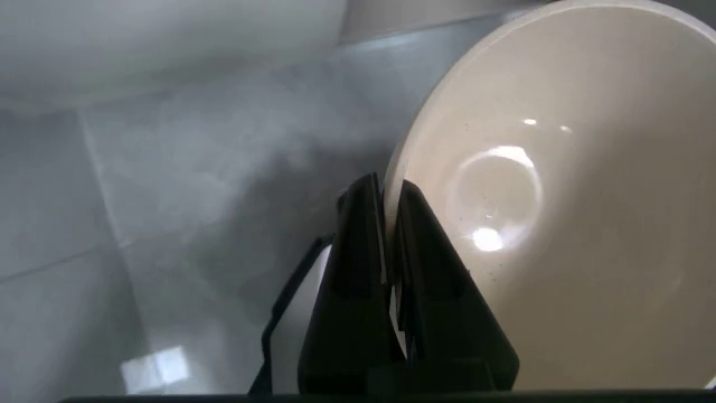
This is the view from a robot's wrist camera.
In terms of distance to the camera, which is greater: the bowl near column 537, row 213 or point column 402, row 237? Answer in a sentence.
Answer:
Given the bowl near column 537, row 213 and point column 402, row 237, the farther one from the lens is the bowl near column 537, row 213.
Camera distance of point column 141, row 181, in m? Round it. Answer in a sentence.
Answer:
Point column 141, row 181 lies at roughly 0.64 m from the camera.
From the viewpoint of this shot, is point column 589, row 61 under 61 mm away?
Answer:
No
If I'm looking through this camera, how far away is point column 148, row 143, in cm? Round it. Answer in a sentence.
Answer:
The estimated depth of point column 148, row 143 from the camera is 63 cm.
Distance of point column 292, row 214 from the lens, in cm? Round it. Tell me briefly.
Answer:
The depth of point column 292, row 214 is 68 cm.
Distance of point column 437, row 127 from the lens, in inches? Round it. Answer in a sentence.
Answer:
Point column 437, row 127 appears at a camera distance of 5 in.
